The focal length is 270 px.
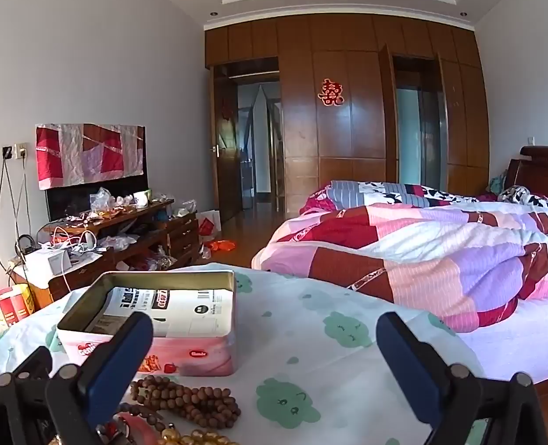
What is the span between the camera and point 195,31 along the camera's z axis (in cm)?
262.6

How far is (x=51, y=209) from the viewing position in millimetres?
1094

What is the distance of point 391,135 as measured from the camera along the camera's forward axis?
8.432 feet

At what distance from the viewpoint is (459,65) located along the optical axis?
223.0 centimetres

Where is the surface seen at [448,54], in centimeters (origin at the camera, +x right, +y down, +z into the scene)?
(210.5, -204.5, 223.6)

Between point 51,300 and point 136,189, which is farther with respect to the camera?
point 136,189

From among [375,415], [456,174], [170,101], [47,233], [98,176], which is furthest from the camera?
[456,174]

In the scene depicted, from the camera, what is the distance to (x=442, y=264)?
500 millimetres

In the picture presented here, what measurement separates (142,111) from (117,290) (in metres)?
2.11

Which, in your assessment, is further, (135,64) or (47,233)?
(135,64)

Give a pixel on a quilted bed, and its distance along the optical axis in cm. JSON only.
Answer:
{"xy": [445, 254], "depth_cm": 53.4}

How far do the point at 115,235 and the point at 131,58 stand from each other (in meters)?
1.51

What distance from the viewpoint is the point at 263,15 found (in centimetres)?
261.6

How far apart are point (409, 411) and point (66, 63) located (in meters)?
2.11

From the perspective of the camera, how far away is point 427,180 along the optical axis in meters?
3.15

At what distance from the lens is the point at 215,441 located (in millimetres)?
139

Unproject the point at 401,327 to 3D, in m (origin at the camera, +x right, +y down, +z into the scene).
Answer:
(0.046, 0.037, 0.083)

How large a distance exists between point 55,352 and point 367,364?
1.158 ft
